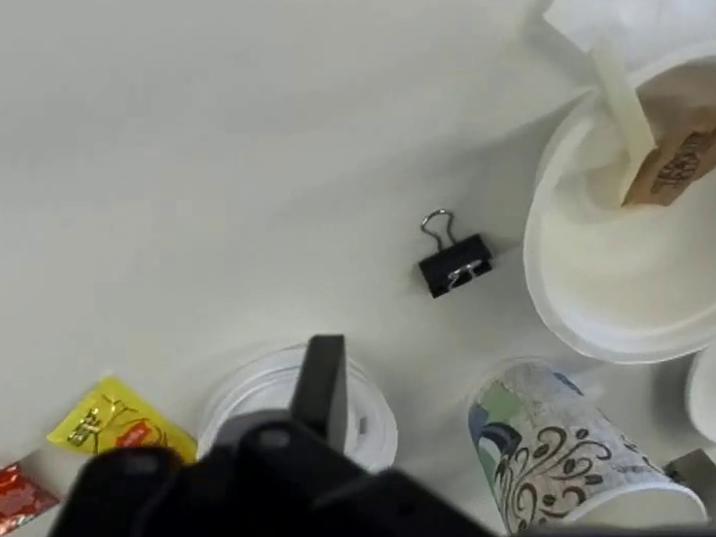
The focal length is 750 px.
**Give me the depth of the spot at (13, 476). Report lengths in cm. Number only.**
35.9

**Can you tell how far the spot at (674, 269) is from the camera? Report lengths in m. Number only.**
0.364

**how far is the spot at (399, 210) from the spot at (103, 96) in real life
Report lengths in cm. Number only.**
13.2

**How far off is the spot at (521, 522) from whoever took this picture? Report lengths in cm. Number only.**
31.8

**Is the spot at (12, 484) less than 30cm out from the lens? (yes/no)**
no

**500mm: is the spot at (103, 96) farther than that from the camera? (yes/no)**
no

